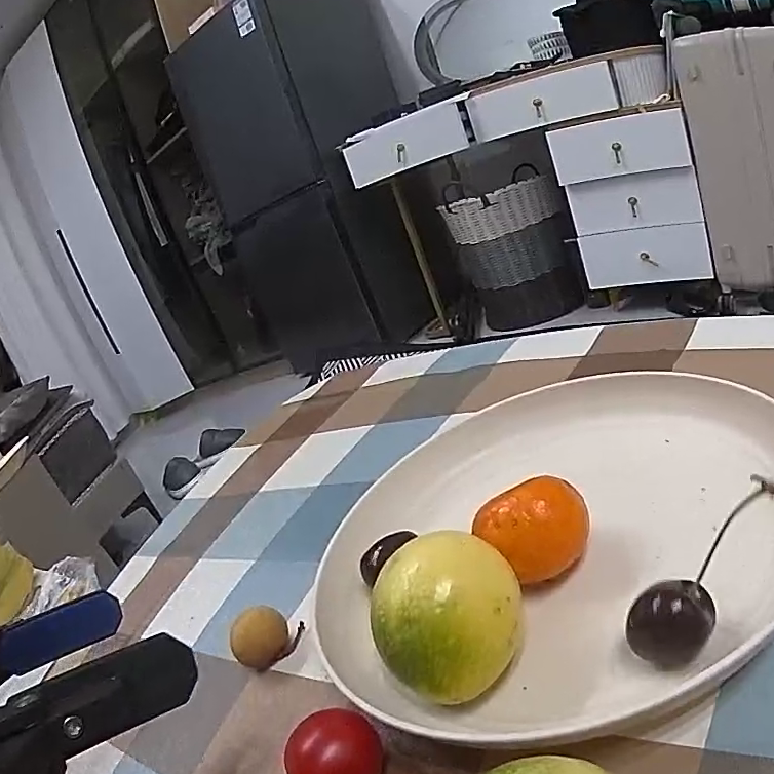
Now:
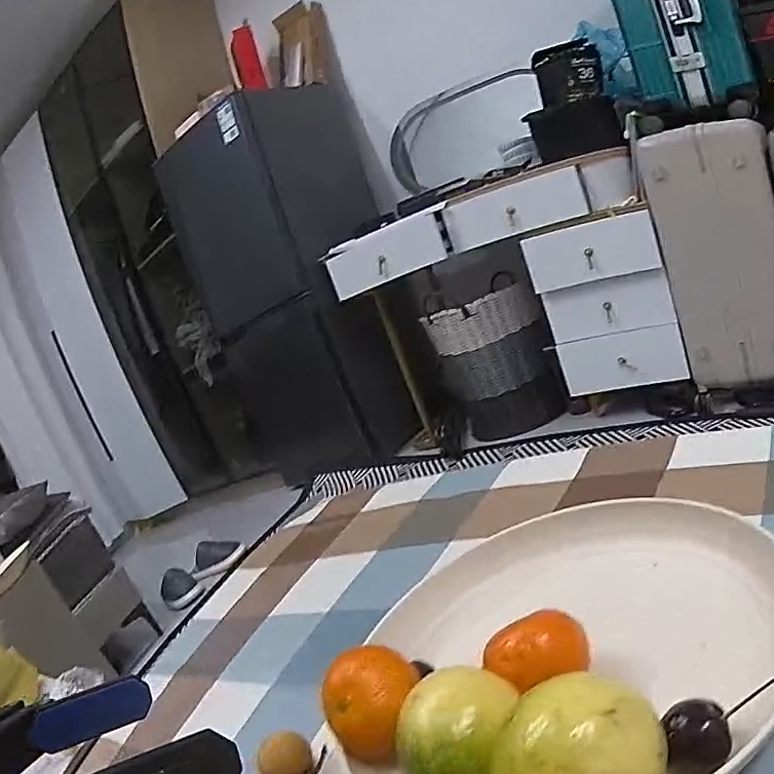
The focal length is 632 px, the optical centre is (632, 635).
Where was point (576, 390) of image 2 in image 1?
[595, 283]
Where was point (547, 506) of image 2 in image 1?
[555, 378]
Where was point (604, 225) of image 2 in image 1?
[633, 120]
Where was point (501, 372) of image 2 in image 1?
[519, 262]
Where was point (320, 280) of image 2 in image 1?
[336, 168]
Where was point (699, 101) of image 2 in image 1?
[741, 5]
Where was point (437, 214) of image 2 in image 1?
[461, 103]
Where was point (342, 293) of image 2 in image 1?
[358, 180]
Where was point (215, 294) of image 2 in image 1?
[225, 184]
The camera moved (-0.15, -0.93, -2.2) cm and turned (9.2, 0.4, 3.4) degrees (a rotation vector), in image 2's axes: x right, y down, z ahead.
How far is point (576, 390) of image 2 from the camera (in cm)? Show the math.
Match in image 1: (595, 283)
Lens distortion: too large to triangulate
Depth by eye ≈ 213.8 cm
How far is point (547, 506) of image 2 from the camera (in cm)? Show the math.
Match in image 1: (555, 378)
Lens distortion: too large to triangulate
Depth by eye ≈ 42.9 cm
